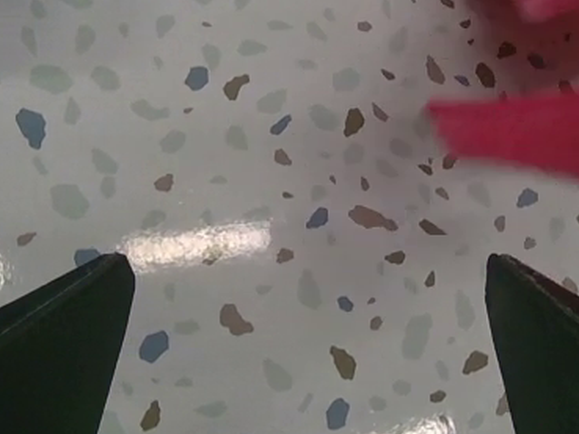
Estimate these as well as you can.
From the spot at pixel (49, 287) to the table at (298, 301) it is 21.7 centimeters.
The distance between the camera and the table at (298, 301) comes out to 33.2 centimeters.
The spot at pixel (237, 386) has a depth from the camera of 31.3 centimeters.
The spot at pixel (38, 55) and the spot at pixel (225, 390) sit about 19.5 centimeters from each other.
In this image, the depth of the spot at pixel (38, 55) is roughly 32.0 centimeters.
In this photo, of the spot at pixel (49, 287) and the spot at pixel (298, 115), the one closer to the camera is the spot at pixel (49, 287).
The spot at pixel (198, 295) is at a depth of 31.8 centimeters.
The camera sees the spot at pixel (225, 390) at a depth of 31.1 centimeters.
